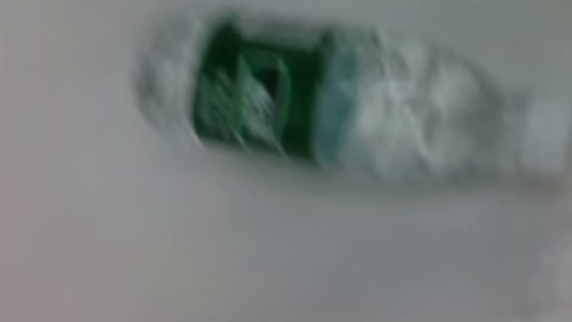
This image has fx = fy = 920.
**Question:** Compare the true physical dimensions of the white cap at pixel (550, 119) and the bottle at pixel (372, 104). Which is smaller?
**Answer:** the white cap

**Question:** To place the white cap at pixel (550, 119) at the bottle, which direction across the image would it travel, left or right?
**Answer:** left

